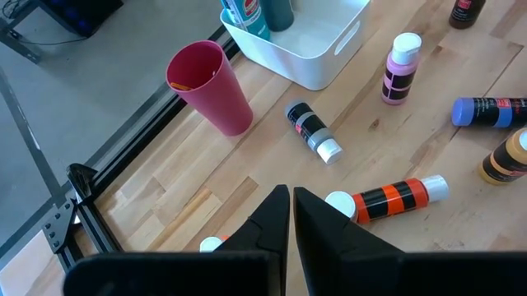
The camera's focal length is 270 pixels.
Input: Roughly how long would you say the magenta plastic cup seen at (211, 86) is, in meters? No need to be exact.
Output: About 0.14 meters.
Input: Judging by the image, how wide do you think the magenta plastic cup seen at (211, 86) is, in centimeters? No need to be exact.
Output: About 7 centimeters.
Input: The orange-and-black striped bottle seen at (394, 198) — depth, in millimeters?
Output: About 283 millimeters.
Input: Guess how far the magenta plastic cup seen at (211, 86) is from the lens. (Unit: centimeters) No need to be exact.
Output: About 30 centimeters.
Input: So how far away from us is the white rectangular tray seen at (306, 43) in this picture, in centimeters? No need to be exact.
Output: About 45 centimeters.
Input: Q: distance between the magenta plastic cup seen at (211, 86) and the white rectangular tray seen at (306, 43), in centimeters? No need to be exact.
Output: About 22 centimeters.
